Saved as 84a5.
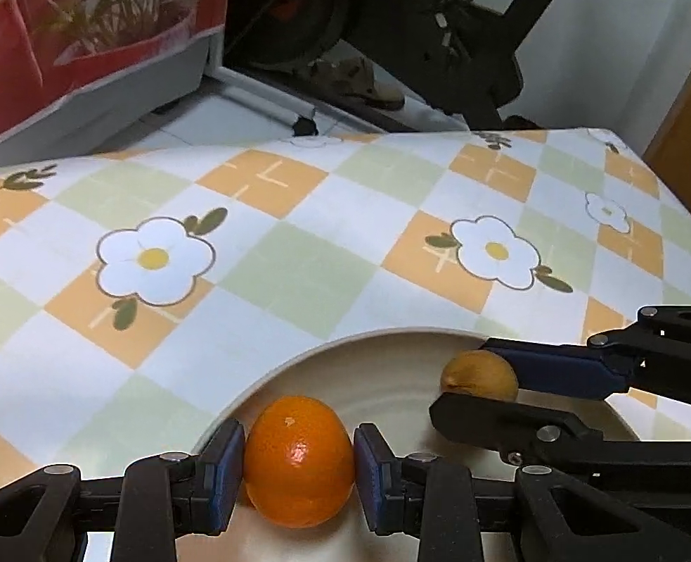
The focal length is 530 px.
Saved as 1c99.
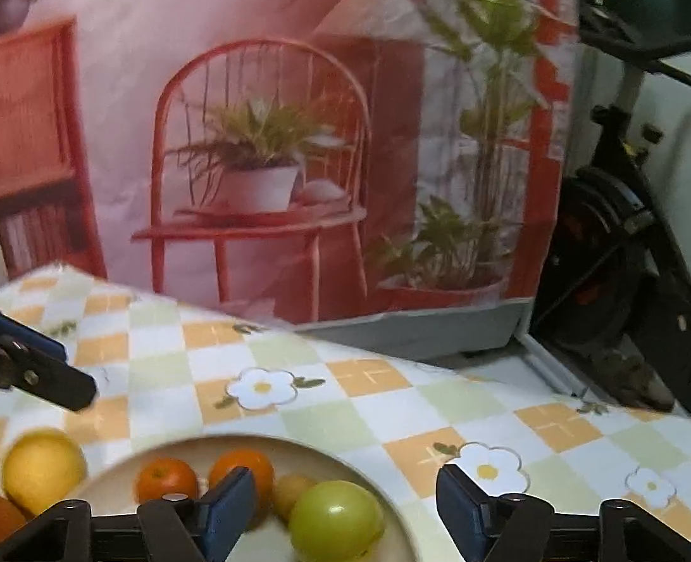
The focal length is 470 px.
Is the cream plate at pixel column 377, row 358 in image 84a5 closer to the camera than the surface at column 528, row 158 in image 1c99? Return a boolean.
True
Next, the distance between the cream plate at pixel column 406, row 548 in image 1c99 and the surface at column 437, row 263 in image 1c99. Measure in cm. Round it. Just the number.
91
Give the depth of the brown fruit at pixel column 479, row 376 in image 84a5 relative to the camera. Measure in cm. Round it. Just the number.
18
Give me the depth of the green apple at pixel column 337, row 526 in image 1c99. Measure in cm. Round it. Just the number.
19
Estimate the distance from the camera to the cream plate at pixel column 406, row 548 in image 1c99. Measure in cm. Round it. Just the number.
19
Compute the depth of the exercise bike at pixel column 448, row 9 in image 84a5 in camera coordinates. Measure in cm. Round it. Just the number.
81
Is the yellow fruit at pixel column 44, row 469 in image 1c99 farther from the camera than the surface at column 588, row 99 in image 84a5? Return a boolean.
False
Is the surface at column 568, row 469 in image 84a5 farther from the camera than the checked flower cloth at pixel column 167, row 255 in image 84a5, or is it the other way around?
checked flower cloth at pixel column 167, row 255 in image 84a5
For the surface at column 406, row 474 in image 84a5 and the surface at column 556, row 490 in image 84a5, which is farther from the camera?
surface at column 406, row 474 in image 84a5
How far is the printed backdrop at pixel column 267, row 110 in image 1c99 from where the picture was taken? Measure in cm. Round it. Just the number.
83
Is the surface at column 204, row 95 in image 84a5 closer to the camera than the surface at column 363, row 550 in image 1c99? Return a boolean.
False
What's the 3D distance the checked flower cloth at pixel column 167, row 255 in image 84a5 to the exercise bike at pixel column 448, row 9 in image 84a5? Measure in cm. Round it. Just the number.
77
